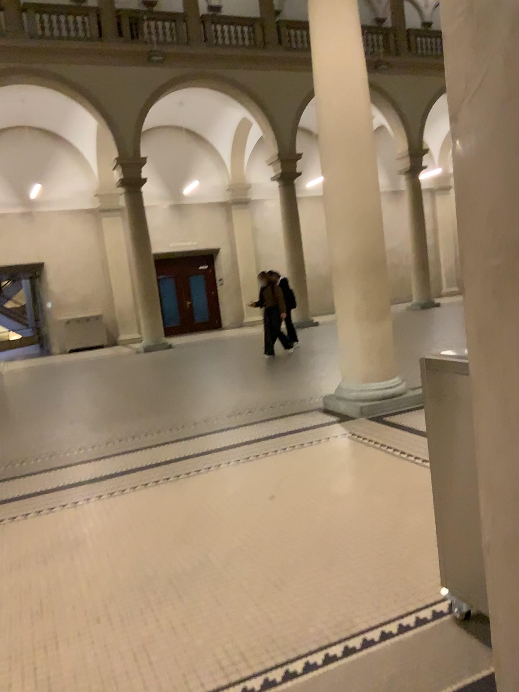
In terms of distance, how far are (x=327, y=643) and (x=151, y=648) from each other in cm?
68

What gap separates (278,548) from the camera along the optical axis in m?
2.95

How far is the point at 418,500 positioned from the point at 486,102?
2619 mm

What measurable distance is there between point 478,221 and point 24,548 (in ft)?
10.2

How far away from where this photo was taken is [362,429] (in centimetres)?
493

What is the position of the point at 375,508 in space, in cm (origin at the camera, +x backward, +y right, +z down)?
(-331, 68, 98)

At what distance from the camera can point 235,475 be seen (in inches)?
164

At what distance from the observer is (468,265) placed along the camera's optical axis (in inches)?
52.6

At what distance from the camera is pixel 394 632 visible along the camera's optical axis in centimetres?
213

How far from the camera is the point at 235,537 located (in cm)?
313

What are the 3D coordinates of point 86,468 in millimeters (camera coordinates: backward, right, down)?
(-4668, -1394, 1049)

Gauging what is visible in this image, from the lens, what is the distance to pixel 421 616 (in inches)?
86.7

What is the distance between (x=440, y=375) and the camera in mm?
1830

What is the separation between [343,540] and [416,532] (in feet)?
1.23

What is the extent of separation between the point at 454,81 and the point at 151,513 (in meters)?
3.08

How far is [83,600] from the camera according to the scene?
2646 mm

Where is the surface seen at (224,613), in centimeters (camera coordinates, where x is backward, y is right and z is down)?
(-240, -14, 115)

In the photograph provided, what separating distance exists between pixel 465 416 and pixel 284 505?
224cm
